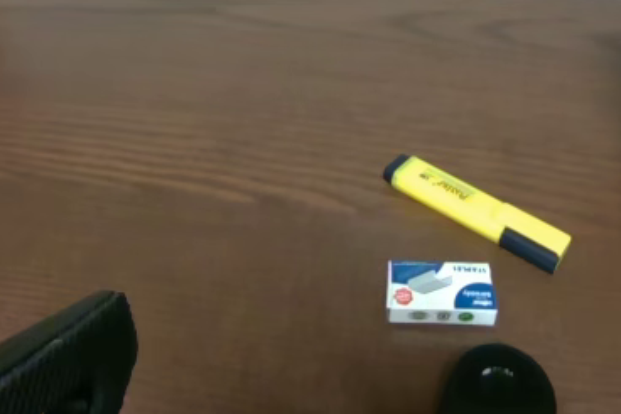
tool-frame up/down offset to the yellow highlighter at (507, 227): Down 0.111 m.
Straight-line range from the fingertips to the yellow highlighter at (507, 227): 0.223 m.
